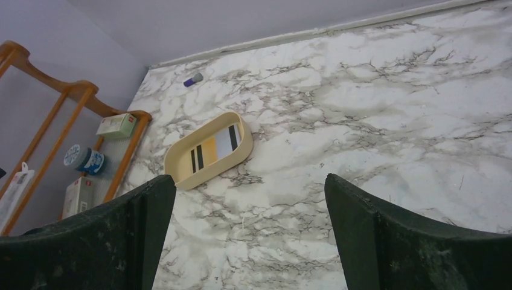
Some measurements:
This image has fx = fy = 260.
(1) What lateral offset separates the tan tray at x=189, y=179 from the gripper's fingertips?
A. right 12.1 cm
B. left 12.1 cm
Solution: B
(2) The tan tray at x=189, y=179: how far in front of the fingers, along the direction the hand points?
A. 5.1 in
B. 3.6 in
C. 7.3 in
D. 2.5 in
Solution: C
